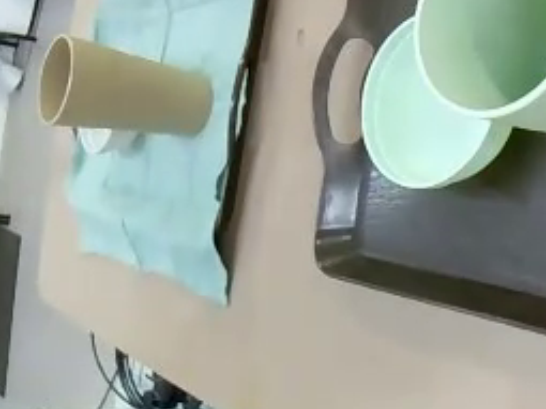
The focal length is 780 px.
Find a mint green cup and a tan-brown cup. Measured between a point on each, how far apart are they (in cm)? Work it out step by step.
Mint green cup: at (534, 41), depth ≈ 36.1 cm
Tan-brown cup: at (97, 88), depth ≈ 66.0 cm
Gap across the image ≈ 29.0 cm
Depth gap = 66.0 − 36.1 = 29.9 cm
Distance = √(gap across the image² + depth gap²) = √(29.0² + 29.9²) = 41.7 cm
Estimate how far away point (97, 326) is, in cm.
96.7
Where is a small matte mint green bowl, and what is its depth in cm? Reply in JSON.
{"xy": [425, 144], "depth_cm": 48.0}
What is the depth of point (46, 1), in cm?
388.6
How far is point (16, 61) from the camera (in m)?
4.100
